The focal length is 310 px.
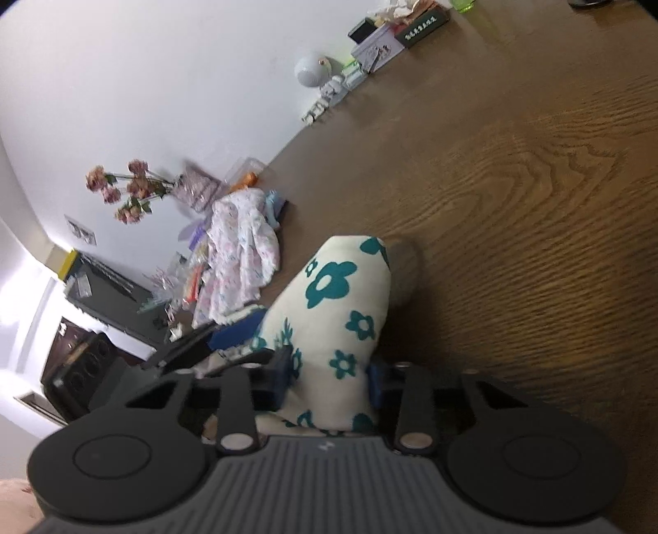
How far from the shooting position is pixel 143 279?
8.972 feet

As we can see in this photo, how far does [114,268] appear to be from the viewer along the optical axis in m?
2.701

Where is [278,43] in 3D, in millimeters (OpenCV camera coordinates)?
(-122, -552, 557)

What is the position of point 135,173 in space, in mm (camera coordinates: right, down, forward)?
(-669, -365, 860)

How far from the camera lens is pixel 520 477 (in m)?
0.041

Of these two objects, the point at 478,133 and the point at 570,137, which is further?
the point at 478,133

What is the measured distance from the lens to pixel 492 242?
149mm

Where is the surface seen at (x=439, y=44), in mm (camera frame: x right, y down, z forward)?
(160, -345, 334)

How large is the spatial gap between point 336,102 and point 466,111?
481 millimetres

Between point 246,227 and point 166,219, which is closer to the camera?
point 246,227

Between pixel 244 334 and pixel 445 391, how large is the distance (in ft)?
0.636

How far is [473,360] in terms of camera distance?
12.9 cm

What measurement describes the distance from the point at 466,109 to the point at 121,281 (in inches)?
140.85

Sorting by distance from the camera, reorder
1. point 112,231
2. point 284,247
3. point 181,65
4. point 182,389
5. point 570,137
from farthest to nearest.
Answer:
1. point 112,231
2. point 181,65
3. point 284,247
4. point 570,137
5. point 182,389

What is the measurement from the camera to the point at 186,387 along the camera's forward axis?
0.250 ft

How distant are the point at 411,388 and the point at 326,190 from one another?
0.338m

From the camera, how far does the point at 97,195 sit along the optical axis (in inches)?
55.65

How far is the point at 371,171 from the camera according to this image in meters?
0.303

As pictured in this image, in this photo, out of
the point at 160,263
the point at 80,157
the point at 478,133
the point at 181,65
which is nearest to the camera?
the point at 478,133

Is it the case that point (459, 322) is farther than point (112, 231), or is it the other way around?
point (112, 231)

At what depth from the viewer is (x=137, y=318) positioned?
2.942 meters

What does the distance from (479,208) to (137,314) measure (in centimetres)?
360.5

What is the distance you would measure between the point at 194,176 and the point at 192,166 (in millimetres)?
56
